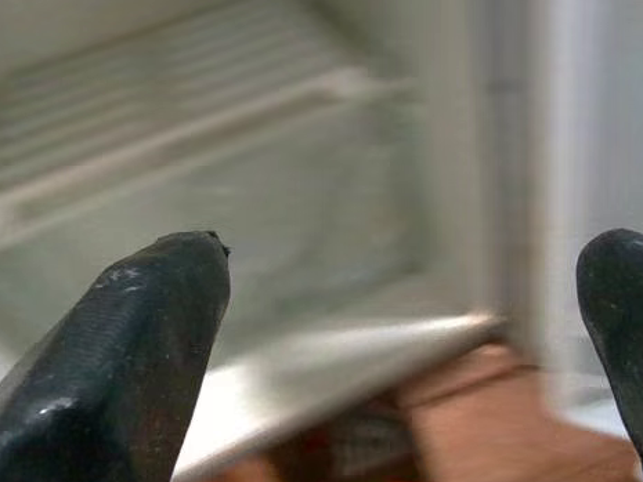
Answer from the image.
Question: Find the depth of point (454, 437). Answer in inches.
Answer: about 20.6 inches

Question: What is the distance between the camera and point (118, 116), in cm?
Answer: about 47.1 centimeters

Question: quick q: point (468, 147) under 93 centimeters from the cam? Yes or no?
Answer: yes

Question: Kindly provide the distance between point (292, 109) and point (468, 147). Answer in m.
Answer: about 0.139 meters

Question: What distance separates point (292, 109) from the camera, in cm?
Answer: about 43.9 centimeters

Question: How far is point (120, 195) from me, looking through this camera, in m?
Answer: about 0.435 meters

